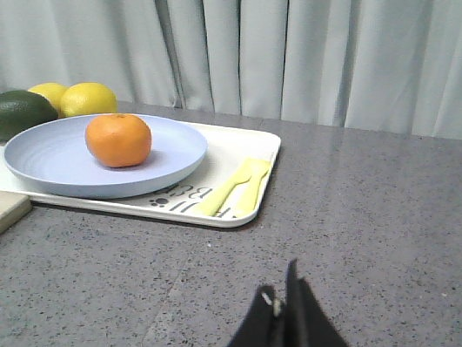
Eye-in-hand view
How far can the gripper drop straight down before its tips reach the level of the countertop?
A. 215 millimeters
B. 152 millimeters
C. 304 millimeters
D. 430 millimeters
B
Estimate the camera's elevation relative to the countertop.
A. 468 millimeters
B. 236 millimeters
B
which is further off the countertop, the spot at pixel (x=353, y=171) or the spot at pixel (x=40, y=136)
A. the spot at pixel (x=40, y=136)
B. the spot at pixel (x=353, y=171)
A
